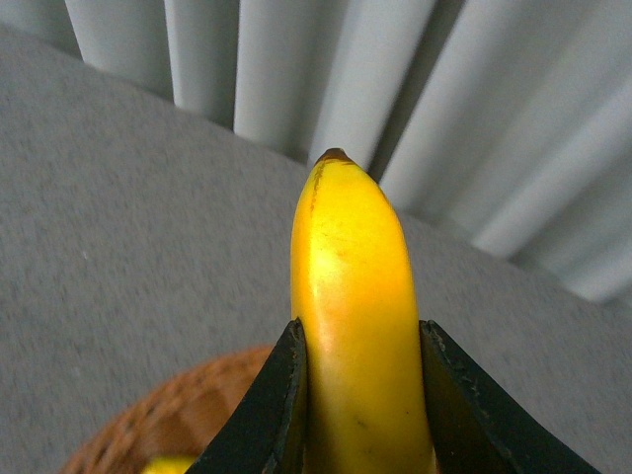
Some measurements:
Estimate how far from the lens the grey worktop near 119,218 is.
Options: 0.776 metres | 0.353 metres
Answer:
0.353 metres
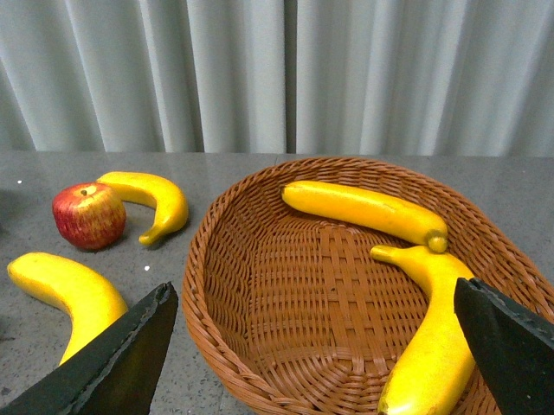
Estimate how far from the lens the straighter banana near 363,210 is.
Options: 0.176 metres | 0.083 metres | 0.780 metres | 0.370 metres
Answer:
0.370 metres
